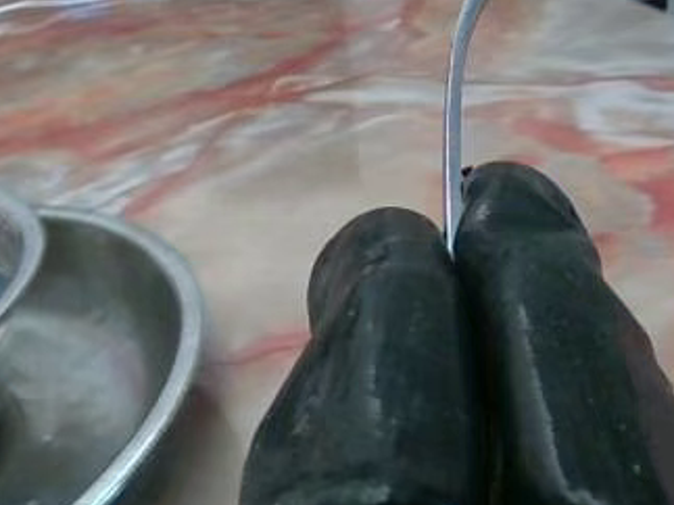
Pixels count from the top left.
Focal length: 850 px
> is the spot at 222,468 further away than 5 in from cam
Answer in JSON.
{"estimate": true}
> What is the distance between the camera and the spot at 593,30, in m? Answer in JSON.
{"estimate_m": 0.539}
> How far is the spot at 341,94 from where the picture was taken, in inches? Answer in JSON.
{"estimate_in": 19.0}
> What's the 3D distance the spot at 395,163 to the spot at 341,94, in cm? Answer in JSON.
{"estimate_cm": 10.8}
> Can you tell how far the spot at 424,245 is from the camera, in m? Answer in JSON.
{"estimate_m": 0.083}
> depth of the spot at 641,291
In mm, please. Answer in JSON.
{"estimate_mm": 270}
